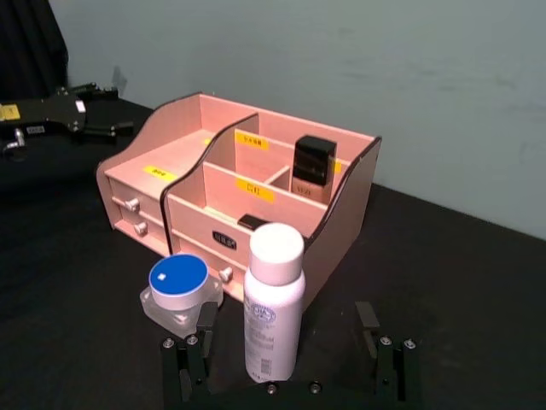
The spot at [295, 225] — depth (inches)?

14 inches.

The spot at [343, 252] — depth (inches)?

16 inches.

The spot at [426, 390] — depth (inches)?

11 inches.

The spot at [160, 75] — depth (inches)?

30 inches.

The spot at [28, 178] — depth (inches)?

21 inches.

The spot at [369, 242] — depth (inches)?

17 inches.

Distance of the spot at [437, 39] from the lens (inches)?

17 inches.

